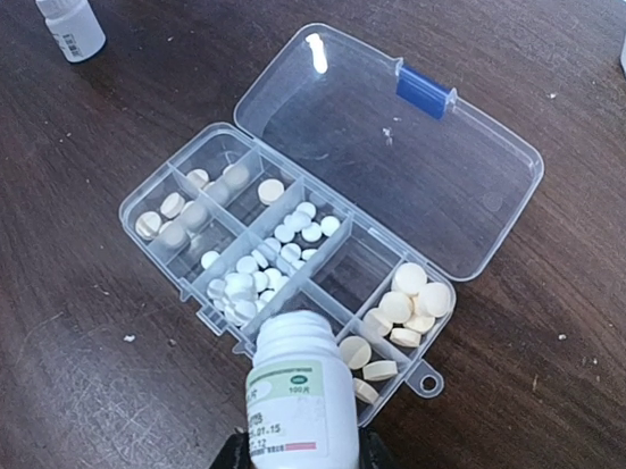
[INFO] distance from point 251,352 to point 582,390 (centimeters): 13.8
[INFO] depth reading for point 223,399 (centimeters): 13.0
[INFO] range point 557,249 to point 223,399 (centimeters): 15.9
